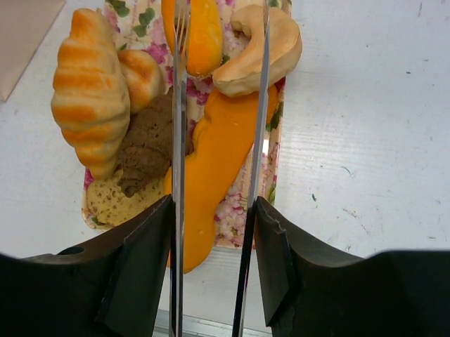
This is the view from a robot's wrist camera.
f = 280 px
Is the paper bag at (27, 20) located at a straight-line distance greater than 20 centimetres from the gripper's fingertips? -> yep
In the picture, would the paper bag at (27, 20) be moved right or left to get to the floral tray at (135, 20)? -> right
